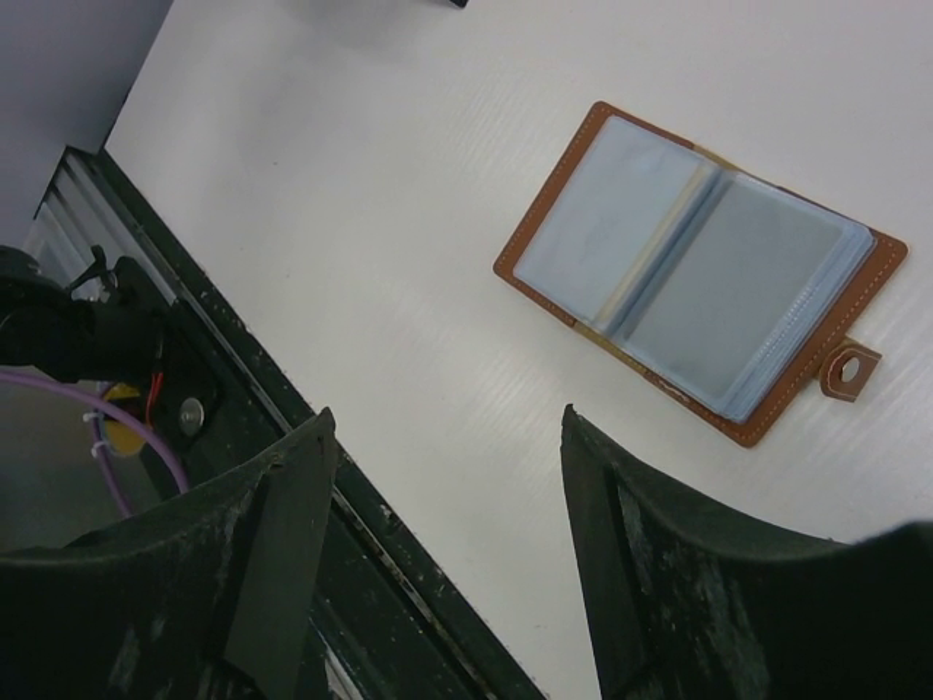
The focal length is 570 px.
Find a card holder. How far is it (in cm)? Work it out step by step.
Pixel: (704, 273)
Opposite edges: (625, 360), (752, 177)
Size in pixels = √((752 − 625)² + (360 − 177)²) = 223 px
True size ≈ 9.8 cm
Depth = focal length × true size ÷ size in pixels = 570 × 9.8 ÷ 223 = 25.0 cm
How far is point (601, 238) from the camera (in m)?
0.282
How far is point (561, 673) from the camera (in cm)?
28.2
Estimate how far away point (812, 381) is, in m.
0.240
